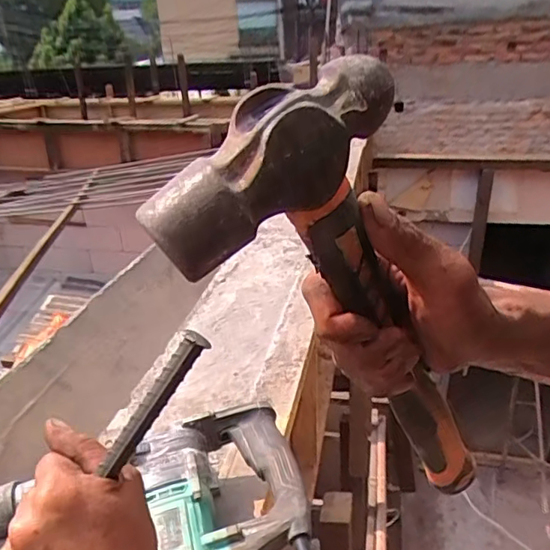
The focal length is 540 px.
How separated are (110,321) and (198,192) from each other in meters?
1.18

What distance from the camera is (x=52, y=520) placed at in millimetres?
294

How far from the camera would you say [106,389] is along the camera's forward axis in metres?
1.18

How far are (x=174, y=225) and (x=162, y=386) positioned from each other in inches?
5.60

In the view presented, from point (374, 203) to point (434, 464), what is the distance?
0.25 m

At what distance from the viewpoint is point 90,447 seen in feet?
1.12

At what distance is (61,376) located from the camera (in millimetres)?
1115

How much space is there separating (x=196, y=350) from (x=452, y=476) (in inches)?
9.37

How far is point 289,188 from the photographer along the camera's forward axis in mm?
214

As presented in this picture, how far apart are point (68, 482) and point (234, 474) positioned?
437 millimetres

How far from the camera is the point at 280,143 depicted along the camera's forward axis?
8.02 inches

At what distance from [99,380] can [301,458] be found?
474 mm

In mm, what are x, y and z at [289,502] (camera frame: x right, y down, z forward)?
(15, 236, 566)

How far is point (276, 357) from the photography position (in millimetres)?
948

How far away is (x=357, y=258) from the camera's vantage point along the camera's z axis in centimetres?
25.9

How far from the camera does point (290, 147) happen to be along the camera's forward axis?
0.20 meters

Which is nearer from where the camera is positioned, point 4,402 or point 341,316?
point 341,316

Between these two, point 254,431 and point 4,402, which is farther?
point 4,402

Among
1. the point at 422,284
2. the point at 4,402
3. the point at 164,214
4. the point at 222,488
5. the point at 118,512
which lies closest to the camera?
the point at 164,214

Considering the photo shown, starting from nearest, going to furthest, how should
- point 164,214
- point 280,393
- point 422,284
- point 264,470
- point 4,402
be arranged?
point 164,214, point 422,284, point 264,470, point 280,393, point 4,402

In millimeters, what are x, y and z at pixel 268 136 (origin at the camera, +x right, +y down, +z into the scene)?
(-2, -51, 202)

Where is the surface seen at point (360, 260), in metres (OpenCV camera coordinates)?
(0.041, -0.007, 0.260)

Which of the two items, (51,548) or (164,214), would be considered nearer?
(164,214)
